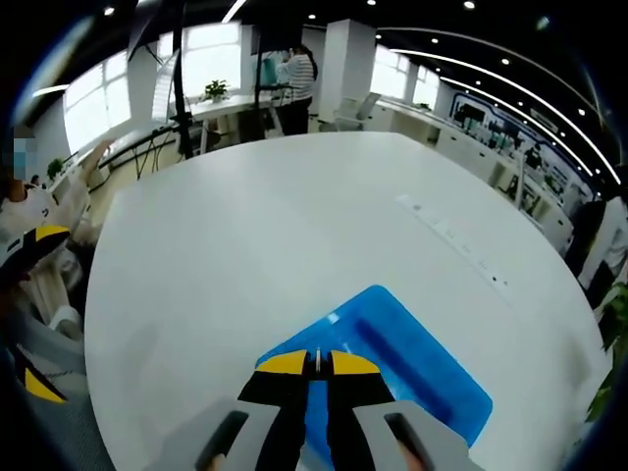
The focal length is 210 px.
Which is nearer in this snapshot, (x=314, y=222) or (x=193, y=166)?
(x=314, y=222)

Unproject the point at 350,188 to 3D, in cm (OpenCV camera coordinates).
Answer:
(6.6, -11.9, 38.4)

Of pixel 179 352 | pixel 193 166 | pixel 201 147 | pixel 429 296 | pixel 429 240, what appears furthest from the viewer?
pixel 201 147

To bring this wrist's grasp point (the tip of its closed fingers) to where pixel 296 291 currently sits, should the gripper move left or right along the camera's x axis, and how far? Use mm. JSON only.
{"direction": "left", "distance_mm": 26}

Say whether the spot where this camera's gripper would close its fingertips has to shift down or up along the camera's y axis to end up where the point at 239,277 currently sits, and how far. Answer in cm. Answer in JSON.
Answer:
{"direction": "up", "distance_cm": 3.1}

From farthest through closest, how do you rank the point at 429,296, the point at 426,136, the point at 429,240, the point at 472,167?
1. the point at 426,136
2. the point at 472,167
3. the point at 429,240
4. the point at 429,296

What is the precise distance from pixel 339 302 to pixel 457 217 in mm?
338

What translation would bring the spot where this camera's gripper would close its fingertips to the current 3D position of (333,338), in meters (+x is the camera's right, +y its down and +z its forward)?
(0.011, 0.018, 0.053)

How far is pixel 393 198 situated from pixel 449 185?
25.6cm

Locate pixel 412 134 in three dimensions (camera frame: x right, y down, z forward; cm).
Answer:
(153.7, -186.0, 269.7)

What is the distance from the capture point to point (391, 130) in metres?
2.473

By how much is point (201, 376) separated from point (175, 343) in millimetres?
46

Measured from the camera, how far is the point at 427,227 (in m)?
0.325

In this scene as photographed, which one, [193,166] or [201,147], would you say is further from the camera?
[201,147]

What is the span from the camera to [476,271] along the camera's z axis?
0.264 meters

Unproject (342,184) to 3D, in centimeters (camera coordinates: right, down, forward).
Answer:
(5.2, -13.0, 39.3)

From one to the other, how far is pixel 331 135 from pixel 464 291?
64.5 cm

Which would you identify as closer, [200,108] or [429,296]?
[429,296]

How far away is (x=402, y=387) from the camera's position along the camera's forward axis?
151mm

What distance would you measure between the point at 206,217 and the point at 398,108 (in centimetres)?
335.3

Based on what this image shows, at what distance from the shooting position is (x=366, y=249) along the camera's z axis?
275 millimetres

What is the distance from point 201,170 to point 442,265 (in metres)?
0.532

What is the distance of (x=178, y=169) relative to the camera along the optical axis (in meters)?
0.429

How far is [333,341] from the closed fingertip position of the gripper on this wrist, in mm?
59

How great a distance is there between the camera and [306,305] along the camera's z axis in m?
0.211

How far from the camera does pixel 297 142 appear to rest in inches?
22.27

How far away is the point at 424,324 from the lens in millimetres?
202
